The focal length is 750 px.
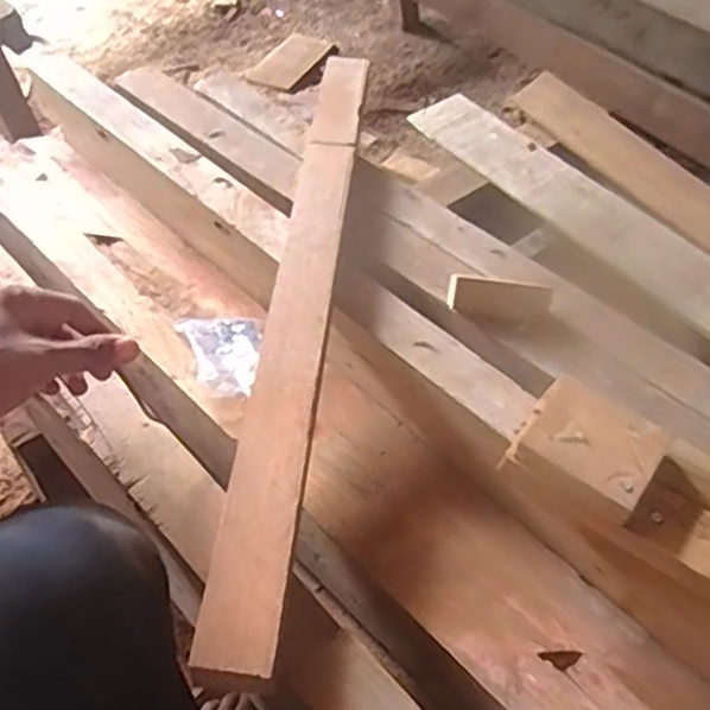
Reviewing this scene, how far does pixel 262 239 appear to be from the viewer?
0.71 meters

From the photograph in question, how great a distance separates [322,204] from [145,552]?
36.1cm

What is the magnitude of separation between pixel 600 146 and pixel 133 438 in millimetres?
811

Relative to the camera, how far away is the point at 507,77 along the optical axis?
5.428ft

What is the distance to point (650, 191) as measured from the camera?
1025mm

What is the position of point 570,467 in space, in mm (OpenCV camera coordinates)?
(144, 75, 503)

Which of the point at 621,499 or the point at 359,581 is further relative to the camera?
the point at 359,581

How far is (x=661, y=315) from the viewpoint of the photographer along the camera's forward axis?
85.4cm

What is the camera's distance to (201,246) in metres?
0.79

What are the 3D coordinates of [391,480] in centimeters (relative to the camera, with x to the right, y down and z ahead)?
(2.9, 10.1, 61.0)

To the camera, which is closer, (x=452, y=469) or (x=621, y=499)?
(x=621, y=499)

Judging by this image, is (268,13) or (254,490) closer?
(254,490)

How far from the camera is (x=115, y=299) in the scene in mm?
701

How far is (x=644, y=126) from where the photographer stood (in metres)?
1.08

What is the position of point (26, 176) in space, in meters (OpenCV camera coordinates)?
(-0.359, -0.195, 0.824)

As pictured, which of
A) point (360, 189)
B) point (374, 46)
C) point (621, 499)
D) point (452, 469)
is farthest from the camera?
point (374, 46)

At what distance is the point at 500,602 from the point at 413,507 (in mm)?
93

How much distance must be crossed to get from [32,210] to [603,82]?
807 millimetres

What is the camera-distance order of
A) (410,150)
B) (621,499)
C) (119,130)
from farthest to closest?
(410,150), (119,130), (621,499)

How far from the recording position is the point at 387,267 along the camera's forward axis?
666 mm

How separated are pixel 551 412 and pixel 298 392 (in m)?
0.18

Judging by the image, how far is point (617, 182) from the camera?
1030 millimetres

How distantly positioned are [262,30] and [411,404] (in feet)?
4.69
